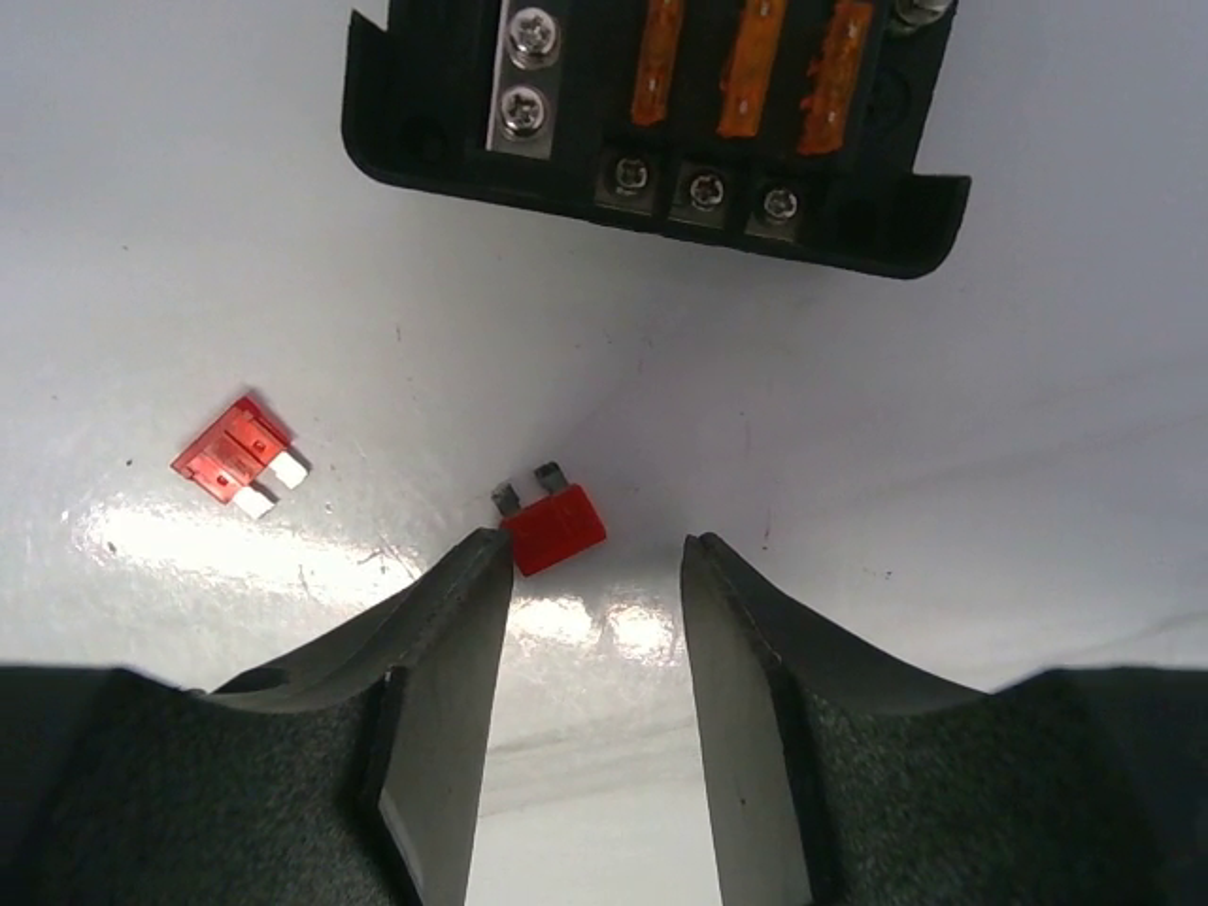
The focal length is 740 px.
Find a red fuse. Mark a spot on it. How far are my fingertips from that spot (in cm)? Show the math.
Where the fingertips would meet: at (581, 547), depth ≈ 14.9 cm
Red fuse: at (246, 444), depth ≈ 14.1 cm
Ahead = object depth - fingertip depth = 14.1 - 14.9 = -0.8 cm
Right of the fingertips ≈ -6.4 cm
Down from the fingertips ≈ -2.1 cm
Distance = √(ahead² + right² + down²) = √((-0.8)² + (-6.4)² + (-2.1)²) = 6.8 cm
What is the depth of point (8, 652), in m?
0.15
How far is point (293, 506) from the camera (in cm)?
14.7
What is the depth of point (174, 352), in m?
0.14
